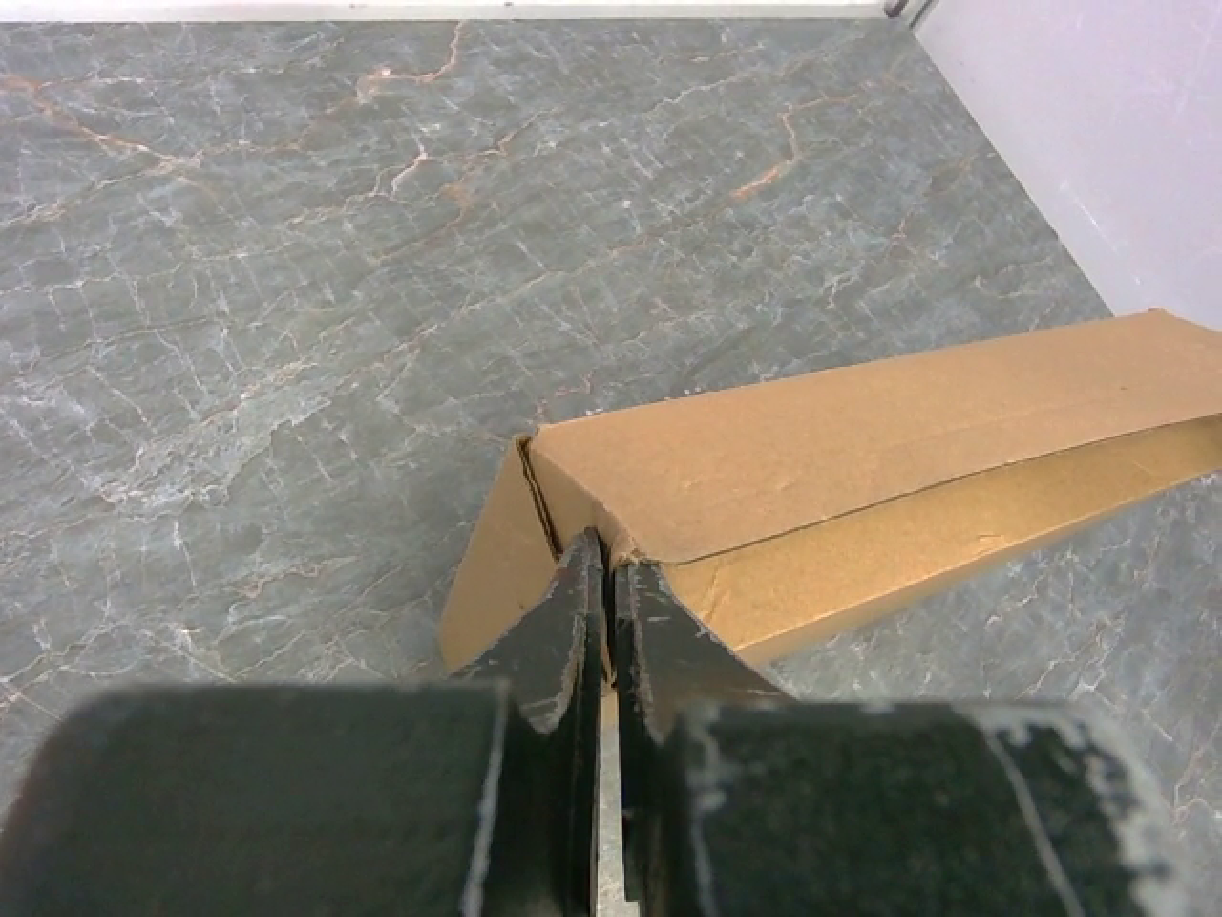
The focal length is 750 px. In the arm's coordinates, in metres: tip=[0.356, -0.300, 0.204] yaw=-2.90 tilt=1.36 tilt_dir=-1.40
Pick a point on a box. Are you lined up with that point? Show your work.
Box: at (799, 505)
Spot straight below the gripper: (471, 711)
Gap right in the image ~ 0.042 m
Gap up in the image ~ 0.015 m
Image right, in the arm's axes = (cos(yaw), sin(yaw)) = (cos(-2.90), sin(-2.90)) = (-0.971, -0.239)
Image up, in the arm's axes = (-sin(yaw), cos(yaw)) = (0.239, -0.971)
Move = gap right * image right + gap up * image up = 0.042 * (-0.971, -0.239) + 0.015 * (0.239, -0.971) = (-0.037, -0.025) m
New position = tip + move = (0.356, -0.300) + (-0.037, -0.025) = (0.319, -0.325) m
Distance to move = sqrt((-0.037)**2 + (-0.025)**2) = 0.045 m
Lined up (within 0.02 m)? 0.045 >= 0.02, so no
